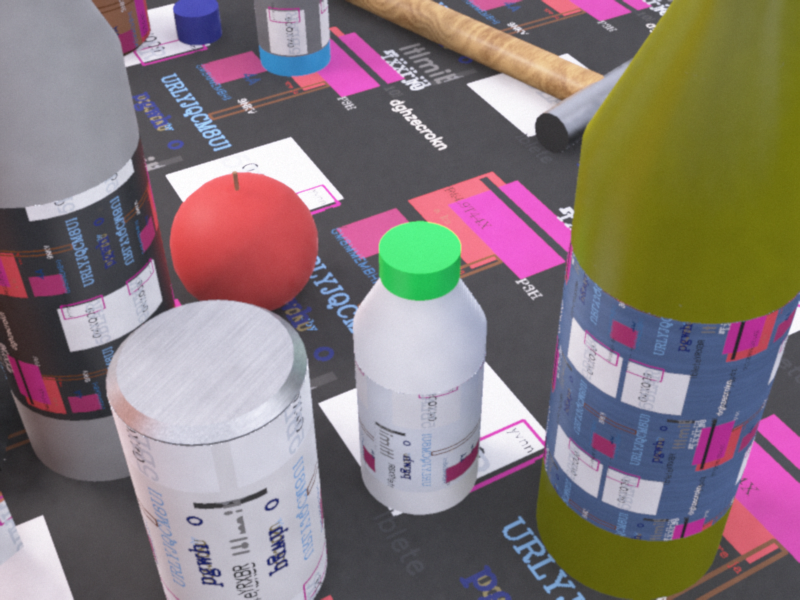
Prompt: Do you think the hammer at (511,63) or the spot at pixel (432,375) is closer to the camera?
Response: spot at pixel (432,375)

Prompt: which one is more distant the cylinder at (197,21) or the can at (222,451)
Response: cylinder

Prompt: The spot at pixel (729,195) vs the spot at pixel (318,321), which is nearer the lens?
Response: spot at pixel (729,195)

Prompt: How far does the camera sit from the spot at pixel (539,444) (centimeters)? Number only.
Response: 47.4

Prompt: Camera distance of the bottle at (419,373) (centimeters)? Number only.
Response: 38.8

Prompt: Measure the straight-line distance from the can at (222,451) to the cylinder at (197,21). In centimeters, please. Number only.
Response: 48.9

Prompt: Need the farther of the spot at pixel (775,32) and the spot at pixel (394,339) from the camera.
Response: spot at pixel (394,339)

